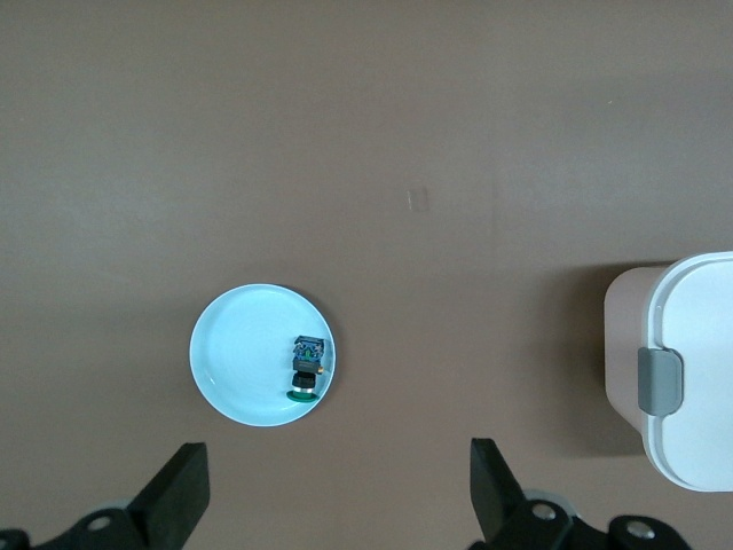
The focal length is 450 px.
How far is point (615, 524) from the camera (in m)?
0.097
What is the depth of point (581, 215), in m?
0.556
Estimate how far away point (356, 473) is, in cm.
59.0
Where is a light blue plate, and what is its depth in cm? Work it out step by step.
Pixel: (247, 329)
Edges: (190, 355), (335, 355)
Span in pixels = 335 - 190 = 145 px
Physical span ≈ 18.4 cm
Distance from the camera = focal length * physical span / span in pixels = 450 * 18.4 / 145 = 57.1 cm
